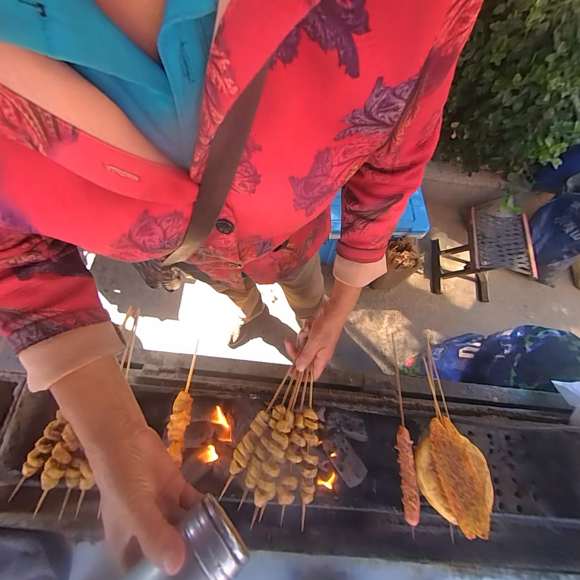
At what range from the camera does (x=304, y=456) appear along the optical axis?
15.56 inches

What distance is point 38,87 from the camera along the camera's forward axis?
0.114m

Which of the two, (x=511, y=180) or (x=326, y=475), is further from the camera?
(x=511, y=180)

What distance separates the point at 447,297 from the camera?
1.331 m

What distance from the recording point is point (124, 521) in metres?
0.219

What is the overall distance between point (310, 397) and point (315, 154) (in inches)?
13.90

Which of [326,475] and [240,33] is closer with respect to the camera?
[240,33]

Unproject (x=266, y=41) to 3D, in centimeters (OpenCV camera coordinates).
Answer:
(-0.9, -10.0, 10.9)

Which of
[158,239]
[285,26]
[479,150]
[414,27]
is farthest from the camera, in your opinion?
[479,150]

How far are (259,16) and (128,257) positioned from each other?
0.737ft

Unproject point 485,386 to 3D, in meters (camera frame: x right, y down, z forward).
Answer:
(0.540, 0.266, 0.745)

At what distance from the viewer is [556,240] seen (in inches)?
47.10

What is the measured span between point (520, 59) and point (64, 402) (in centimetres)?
151.8

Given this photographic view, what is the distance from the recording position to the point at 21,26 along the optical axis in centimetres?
9.6

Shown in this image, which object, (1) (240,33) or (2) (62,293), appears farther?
(2) (62,293)

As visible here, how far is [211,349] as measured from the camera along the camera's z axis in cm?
113.7

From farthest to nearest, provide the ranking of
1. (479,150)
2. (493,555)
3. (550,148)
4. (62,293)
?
(479,150), (550,148), (493,555), (62,293)

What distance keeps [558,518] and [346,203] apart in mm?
608

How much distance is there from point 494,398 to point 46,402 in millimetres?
977

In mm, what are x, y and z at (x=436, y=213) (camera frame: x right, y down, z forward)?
(789, -410, 1452)

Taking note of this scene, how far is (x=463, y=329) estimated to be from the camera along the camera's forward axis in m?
1.287

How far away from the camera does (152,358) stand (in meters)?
0.692

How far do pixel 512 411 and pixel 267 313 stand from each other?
0.916 meters
